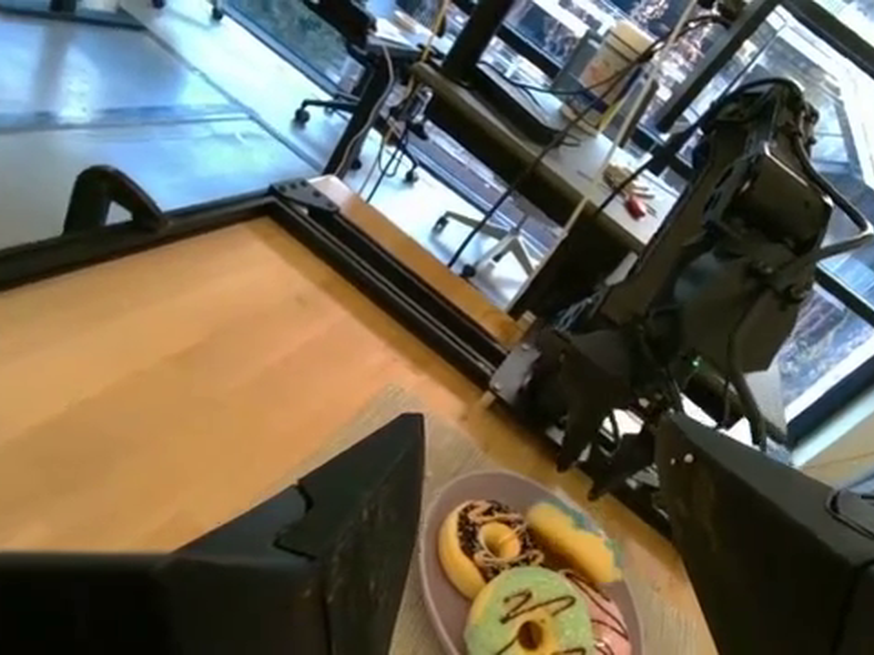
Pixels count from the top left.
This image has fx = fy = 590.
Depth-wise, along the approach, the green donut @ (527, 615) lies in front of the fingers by 7.9 in.
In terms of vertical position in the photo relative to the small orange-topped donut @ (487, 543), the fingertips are further up.
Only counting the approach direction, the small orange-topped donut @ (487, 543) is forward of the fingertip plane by 10.3 in.
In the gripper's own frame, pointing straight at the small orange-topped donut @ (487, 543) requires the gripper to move down.
